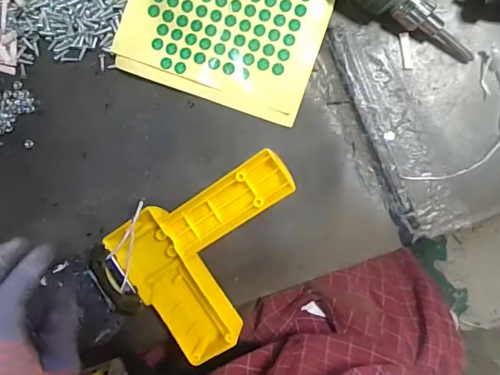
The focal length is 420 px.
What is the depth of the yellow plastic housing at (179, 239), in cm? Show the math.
Endpoints: (110, 265), (292, 176)
Actual size ≈ 14.9 cm
Apparent size = √((292 - 110)² + (265 - 176)²) = 203 px
Distance from the camera = focal length × actual size / apparent size = 420 × 14.9 / 203 = 30.8 cm
